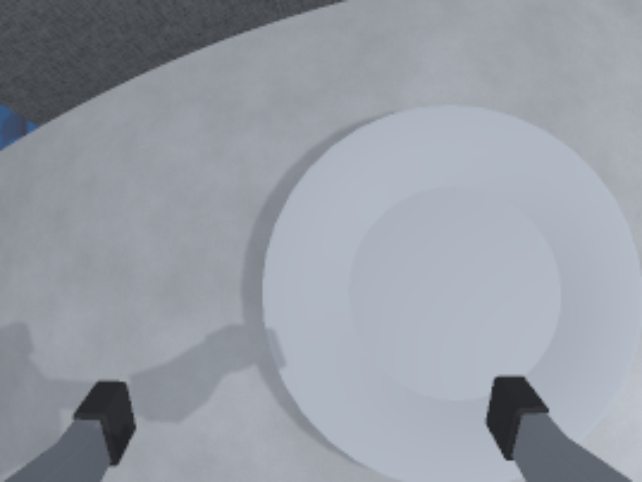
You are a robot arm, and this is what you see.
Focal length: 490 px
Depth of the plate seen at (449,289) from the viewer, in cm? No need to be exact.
24 centimeters.

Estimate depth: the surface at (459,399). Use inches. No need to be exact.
9 inches.

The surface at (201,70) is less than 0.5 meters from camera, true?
Yes.

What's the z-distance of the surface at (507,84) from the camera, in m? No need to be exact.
0.27 meters.

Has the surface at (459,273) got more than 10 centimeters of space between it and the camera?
Yes.

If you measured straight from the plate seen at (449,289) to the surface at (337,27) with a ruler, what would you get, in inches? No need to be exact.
7 inches.

